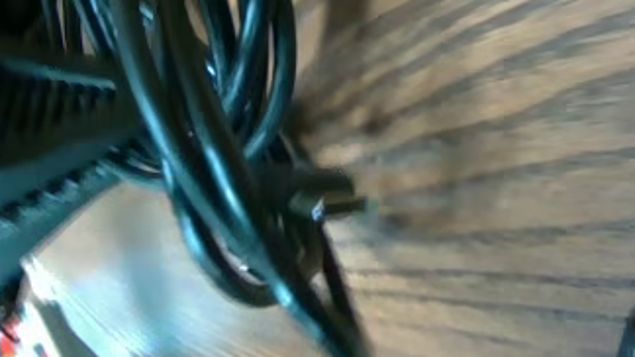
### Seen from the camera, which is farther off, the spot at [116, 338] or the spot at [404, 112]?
The spot at [116, 338]

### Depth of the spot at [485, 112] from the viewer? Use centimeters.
Approx. 10.3 centimetres

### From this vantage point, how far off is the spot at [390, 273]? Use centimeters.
Approx. 14.7 centimetres

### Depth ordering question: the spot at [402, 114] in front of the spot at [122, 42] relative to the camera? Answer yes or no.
No

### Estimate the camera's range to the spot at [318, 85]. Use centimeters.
Approx. 13.7 centimetres

